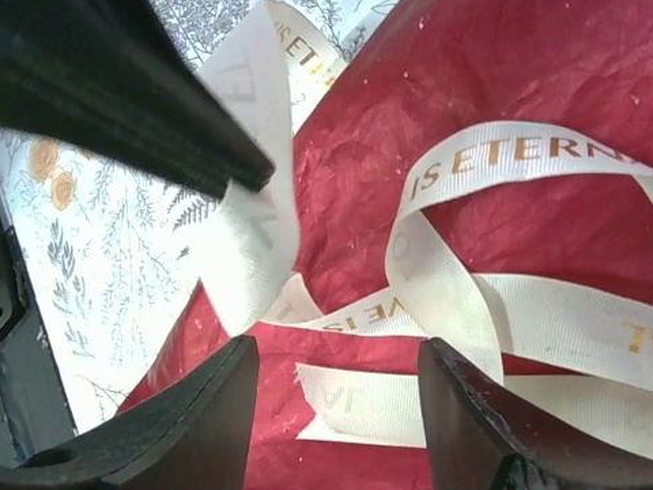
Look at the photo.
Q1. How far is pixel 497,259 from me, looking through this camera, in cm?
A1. Approx. 18.5 cm.

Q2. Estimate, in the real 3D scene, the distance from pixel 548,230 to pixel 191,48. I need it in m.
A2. Approx. 0.266 m.

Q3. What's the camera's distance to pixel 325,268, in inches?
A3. Approx. 8.4 in.

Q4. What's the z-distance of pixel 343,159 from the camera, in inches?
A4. Approx. 8.1 in.

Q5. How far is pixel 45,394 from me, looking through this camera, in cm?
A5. Approx. 39.5 cm.

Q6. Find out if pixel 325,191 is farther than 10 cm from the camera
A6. Yes.

